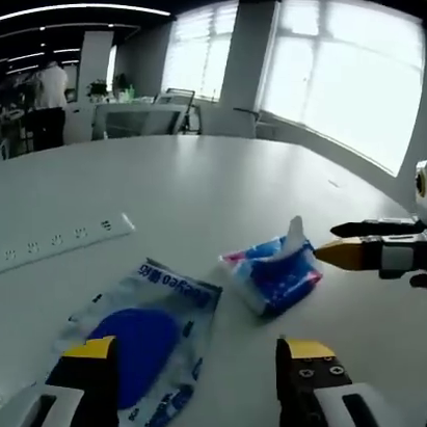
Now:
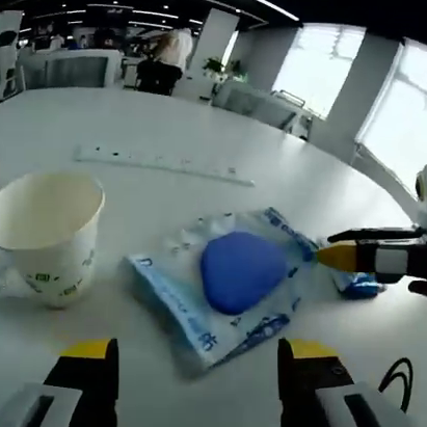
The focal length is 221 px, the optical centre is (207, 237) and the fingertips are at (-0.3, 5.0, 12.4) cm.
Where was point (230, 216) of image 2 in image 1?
[99, 299]
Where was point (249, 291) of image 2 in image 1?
[142, 374]
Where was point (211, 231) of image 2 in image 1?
[83, 327]
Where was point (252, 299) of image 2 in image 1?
[147, 383]
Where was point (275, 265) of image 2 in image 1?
[165, 331]
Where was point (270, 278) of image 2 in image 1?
[162, 350]
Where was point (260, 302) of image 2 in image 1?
[155, 383]
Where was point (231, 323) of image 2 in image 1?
[129, 418]
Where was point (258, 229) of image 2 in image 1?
[136, 297]
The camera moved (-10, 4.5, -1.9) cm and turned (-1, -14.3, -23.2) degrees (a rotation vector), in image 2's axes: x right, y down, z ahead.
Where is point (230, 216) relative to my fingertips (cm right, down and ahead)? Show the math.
In image 1: (99, 299)
Lens distortion: too large to triangulate
Depth by eye ≈ 26.8 cm
Right of the camera = (x − centre x) × depth ÷ focal length = (230 − 207) × 26.8 ÷ 221 = 2.8 cm
Down from the camera = (y − centre y) × depth ÷ focal length = (216 − 237) × 26.8 ÷ 221 = -2.5 cm
Offset = (right, down, depth) − fingertips = (2.8, -2.5, 26.8) − (-0.3, 5.0, 12.4) = (3.1, -7.5, 14.4) cm
If I closed now, would that point be between the fingertips? no
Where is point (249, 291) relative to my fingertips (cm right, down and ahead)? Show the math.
In image 1: (142, 374)
Lens distortion: too large to triangulate
Depth by eye ≈ 19.3 cm
Right of the camera ≈ 3.8 cm
Down from the camera ≈ 4.8 cm
Offset = (right, down, depth) − fingertips = (3.8, 4.8, 19.3) − (-0.3, 5.0, 12.4) = (4.1, -0.2, 6.9) cm
If I closed now, would that point be between the fingertips? no
